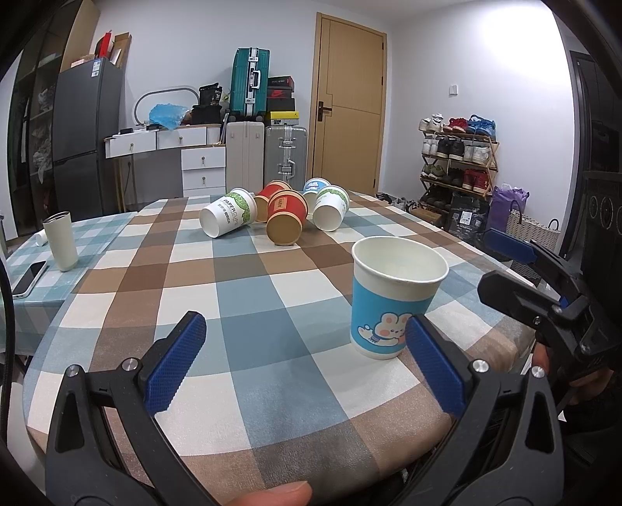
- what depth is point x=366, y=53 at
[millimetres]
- That's 2312 mm.
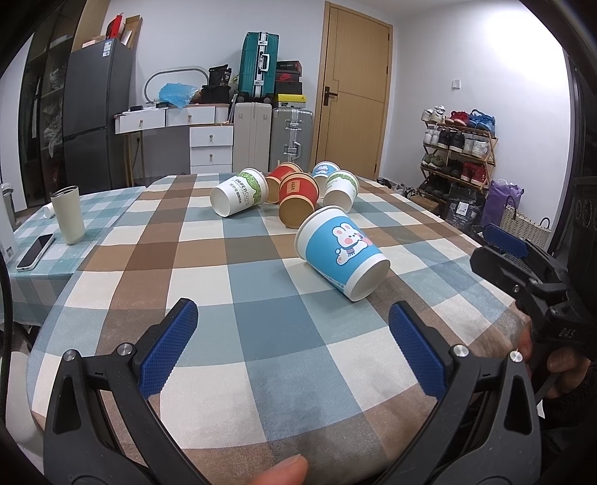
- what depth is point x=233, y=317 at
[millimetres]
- That's 188 mm.
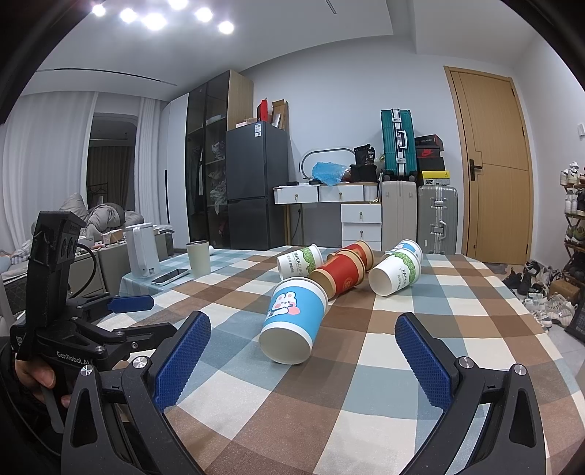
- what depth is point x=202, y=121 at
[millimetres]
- That's 2255 mm.
